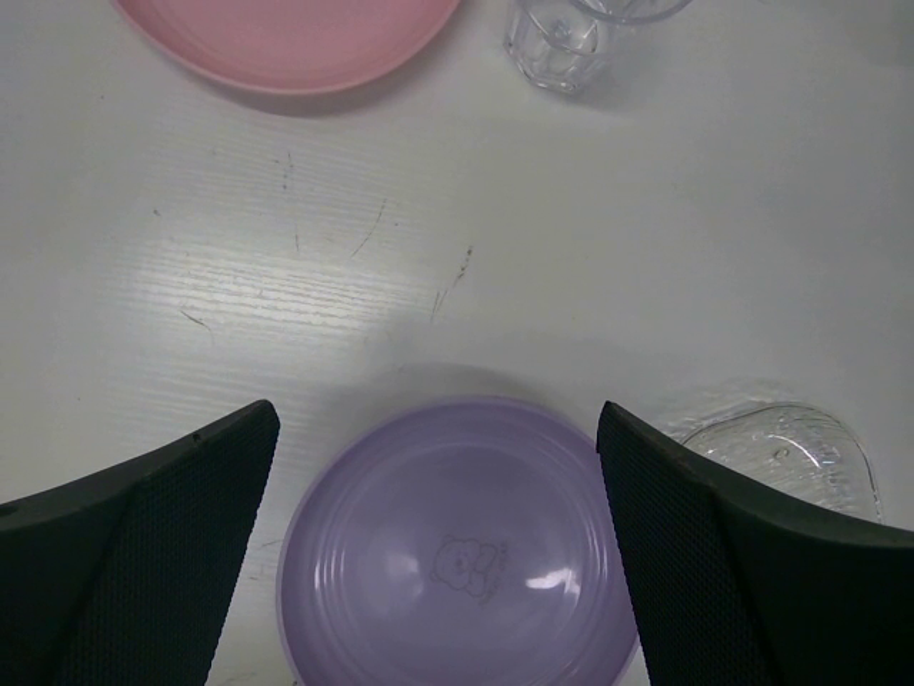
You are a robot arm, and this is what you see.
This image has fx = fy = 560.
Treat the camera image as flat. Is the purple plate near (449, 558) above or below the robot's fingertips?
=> Below.
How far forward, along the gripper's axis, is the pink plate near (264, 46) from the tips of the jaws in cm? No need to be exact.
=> 22 cm.
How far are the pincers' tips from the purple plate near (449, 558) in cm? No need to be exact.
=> 19 cm.
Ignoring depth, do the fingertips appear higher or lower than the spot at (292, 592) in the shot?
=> Higher.
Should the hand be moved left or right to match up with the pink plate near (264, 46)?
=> Left.
